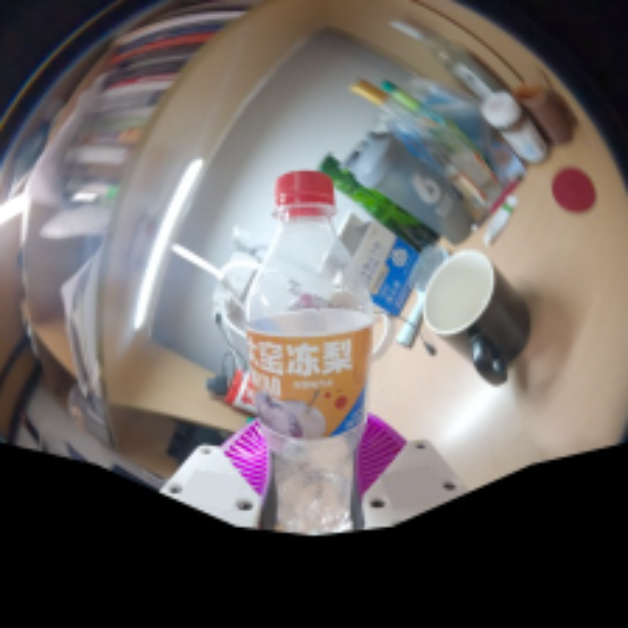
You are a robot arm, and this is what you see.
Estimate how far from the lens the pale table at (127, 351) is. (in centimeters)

44 centimeters.

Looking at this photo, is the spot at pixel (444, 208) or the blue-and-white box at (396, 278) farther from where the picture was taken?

The blue-and-white box at (396, 278).

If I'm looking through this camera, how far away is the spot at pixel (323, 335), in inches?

3 inches.

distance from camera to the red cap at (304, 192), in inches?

3 inches.

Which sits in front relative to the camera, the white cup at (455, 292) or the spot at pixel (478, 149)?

The white cup at (455, 292).

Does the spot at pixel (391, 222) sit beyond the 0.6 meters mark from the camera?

No.

